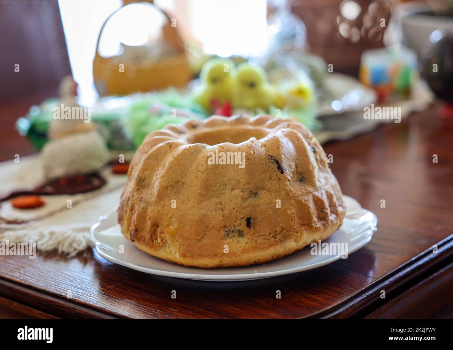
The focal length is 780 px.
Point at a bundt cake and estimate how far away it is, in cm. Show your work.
Position in the image: (229, 191)
Edge pixels: (122, 200), (337, 184)
Apparent size = sqrt((337 - 122)^2 + (200 - 184)^2) = 216 px
Real size ≈ 19.3 cm
Depth = focal length * real size / apparent size = 780 * 19.3 / 216 = 69.7 cm
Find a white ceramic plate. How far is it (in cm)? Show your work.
Position in the image: (283, 265)
Edge pixels: (100, 254), (369, 238)
Apparent size = sqrt((369 - 100)^2 + (254 - 238)^2) = 269 px
Real size ≈ 24.5 cm
Depth = focal length * real size / apparent size = 780 * 24.5 / 269 = 71.0 cm
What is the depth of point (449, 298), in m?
0.754
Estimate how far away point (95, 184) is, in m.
0.996
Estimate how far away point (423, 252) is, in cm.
74.6
